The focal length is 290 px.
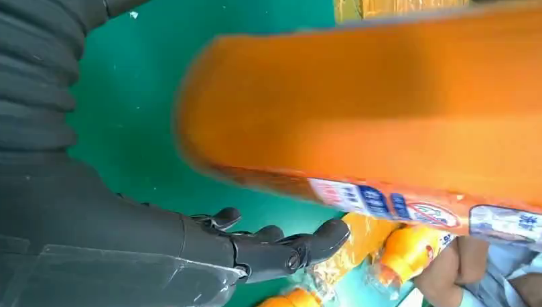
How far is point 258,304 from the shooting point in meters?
0.35

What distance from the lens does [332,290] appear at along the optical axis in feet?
1.42

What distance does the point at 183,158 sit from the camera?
0.735 ft

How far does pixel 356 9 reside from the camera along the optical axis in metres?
0.27

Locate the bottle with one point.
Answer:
(392,115)

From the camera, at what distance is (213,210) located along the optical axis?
259mm
